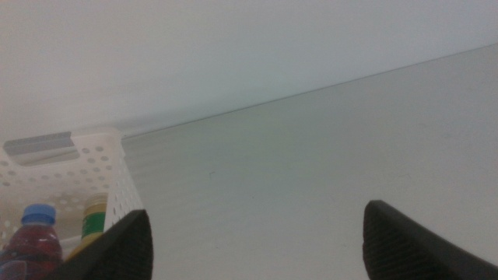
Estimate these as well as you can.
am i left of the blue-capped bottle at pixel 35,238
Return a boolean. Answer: false
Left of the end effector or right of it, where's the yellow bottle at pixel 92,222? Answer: Left!
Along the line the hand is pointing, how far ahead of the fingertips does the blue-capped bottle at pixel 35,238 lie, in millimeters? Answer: Looks like 199 millimeters.
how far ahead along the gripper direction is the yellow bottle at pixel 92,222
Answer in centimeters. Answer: About 26.7 centimeters along the axis.
